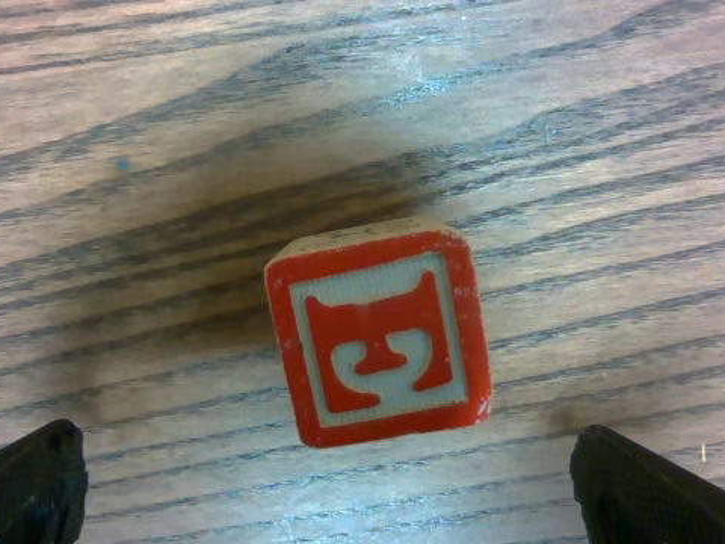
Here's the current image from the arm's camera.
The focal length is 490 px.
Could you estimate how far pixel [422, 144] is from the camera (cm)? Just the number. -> 9.8
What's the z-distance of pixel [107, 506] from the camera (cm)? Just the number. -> 10.9
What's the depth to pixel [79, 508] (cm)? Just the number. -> 8.9
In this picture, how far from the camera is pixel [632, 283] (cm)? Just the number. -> 10.3
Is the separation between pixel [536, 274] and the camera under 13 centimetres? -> yes
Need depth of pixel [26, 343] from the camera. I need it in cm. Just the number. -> 10.2
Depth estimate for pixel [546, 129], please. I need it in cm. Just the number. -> 9.8
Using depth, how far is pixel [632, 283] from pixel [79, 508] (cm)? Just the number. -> 11.7
